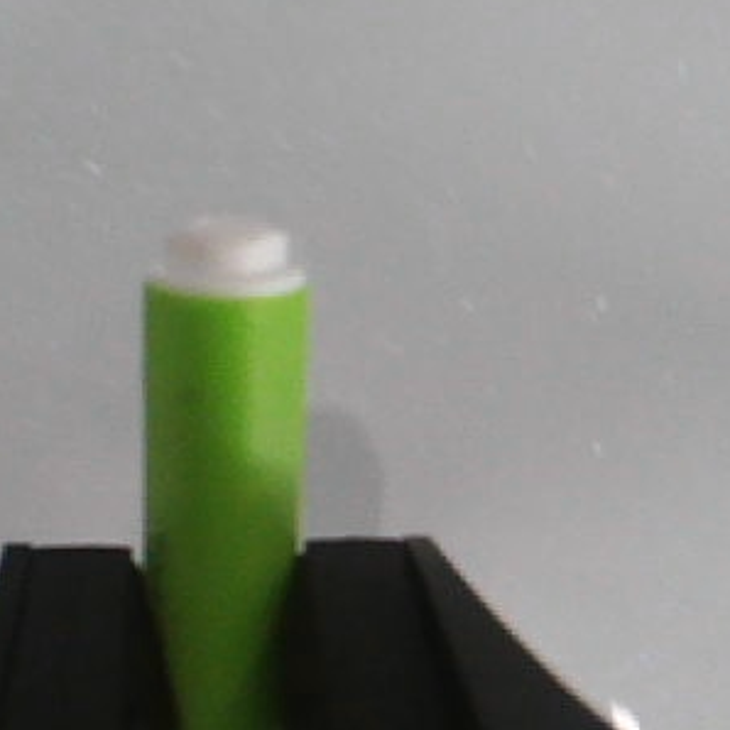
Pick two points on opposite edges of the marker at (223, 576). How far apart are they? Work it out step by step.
Actual size ≈ 1.3 cm
Edges: (148, 576), (290, 576)
Apparent size = 290 − 148 = 142 px
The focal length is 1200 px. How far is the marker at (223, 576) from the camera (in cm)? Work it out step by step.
Depth = focal length × actual size ÷ apparent size = 1200 × 1.3 ÷ 142 = 11.0 cm
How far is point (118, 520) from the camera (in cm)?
15.2
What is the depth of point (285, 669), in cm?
10.8
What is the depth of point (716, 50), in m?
0.14
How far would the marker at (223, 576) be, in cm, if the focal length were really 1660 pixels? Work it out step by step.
Depth = focal length × actual size ÷ apparent size = 1660 × 1.3 ÷ 142 = 15.2 cm
